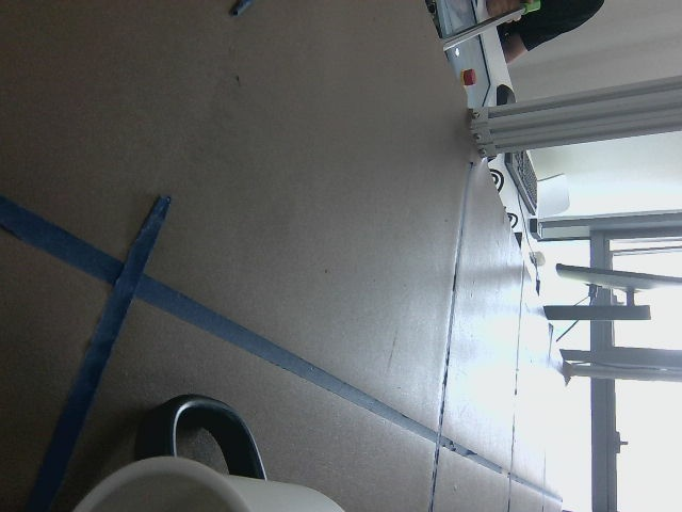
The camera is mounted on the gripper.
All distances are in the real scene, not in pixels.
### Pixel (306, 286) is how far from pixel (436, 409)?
Around 0.25 m.

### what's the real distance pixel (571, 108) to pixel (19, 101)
Roughly 0.57 m.

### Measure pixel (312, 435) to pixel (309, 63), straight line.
0.23 m

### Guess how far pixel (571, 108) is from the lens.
Looks like 0.61 m.

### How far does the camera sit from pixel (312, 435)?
It's 0.31 m away.

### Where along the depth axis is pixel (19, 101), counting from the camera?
Roughly 0.17 m.

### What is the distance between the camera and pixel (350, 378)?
About 0.35 m.

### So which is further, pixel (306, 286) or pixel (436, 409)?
Pixel (436, 409) is the more distant one.

